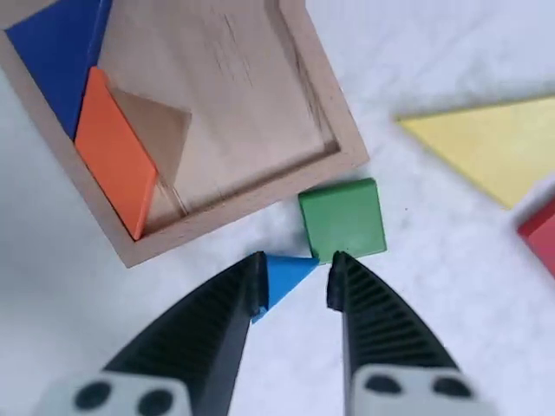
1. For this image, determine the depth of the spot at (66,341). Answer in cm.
About 20.1 cm from the camera.
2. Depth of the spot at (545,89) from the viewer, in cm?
Estimated at 18.5 cm.
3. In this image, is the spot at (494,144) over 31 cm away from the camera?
no
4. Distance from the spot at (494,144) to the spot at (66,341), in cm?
The distance is about 23.1 cm.
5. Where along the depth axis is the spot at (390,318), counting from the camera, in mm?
About 97 mm.
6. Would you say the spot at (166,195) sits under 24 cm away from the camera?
yes
